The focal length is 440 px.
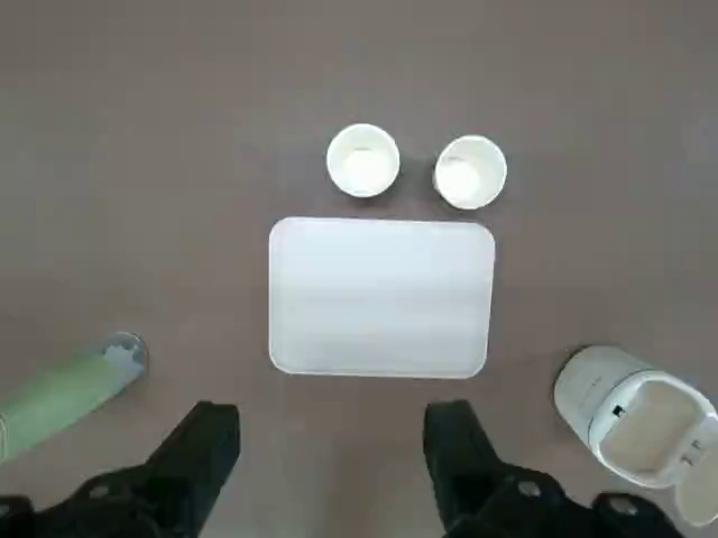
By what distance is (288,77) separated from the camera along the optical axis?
22.38 inches

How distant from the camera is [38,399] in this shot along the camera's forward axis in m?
0.426

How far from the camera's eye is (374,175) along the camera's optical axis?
0.550 meters

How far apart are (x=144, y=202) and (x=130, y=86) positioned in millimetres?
152

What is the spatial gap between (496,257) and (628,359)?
209 millimetres

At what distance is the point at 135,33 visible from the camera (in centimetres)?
56.0

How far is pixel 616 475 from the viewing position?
64.5cm

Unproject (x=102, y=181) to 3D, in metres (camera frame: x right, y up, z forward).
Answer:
(-0.354, 0.127, 0.587)

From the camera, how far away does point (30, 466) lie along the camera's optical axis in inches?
25.40

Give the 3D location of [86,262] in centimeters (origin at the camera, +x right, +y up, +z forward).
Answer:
(-38.6, 1.5, 60.3)

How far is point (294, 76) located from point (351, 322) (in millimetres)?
338

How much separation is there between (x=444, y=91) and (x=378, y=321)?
32.2 centimetres

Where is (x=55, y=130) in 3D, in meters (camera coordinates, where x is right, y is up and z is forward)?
(-0.413, 0.193, 0.578)

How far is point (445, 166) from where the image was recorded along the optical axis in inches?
22.54

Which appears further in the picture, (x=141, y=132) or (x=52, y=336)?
(x=52, y=336)

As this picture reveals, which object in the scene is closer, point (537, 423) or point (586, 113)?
point (586, 113)

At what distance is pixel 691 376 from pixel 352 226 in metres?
0.535

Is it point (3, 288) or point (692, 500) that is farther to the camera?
point (3, 288)

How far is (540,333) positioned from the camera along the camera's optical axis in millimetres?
615

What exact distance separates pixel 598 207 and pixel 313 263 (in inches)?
15.68

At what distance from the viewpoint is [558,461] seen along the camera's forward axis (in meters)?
0.641
